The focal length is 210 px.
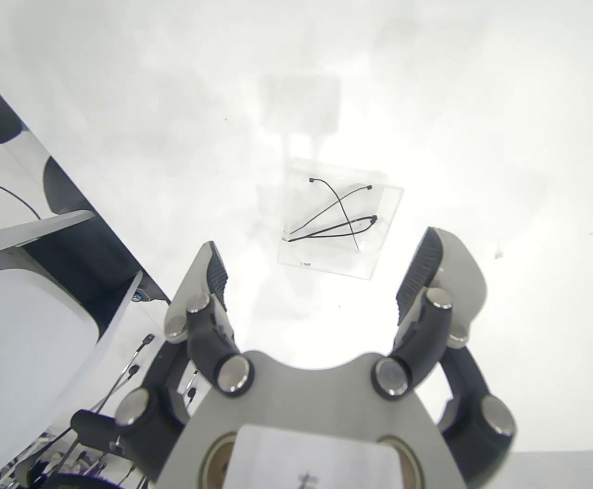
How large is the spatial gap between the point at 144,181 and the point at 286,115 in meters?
0.165

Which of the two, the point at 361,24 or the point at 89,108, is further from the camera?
the point at 89,108

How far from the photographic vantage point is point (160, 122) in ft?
0.623

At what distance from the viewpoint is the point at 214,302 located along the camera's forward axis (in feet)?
0.280

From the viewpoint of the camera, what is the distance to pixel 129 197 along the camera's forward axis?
22.5 centimetres

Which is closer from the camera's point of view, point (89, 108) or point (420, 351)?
point (420, 351)

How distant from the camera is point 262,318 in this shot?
0.959 feet

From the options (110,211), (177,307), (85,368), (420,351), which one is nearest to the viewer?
(420,351)

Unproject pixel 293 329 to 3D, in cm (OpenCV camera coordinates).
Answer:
(-2.9, 14.5, 29.7)

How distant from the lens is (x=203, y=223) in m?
0.233

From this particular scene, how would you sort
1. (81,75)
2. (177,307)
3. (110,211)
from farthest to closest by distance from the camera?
1. (110,211)
2. (81,75)
3. (177,307)

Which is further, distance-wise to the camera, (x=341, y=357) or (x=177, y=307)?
(x=341, y=357)

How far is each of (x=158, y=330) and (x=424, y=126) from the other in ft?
6.248

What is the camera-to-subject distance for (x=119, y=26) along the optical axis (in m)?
0.161

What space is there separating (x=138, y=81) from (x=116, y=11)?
4.6cm

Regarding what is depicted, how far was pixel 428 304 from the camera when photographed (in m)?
0.075

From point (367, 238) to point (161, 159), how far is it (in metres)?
0.225

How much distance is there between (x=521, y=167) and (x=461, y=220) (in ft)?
0.204

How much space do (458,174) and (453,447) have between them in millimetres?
197

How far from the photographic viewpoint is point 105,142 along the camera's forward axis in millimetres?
202

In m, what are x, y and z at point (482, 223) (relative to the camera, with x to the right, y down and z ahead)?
(0.169, -0.005, 0.207)

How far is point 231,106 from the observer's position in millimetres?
180

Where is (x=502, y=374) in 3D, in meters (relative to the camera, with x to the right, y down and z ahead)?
(0.274, 0.212, 0.301)
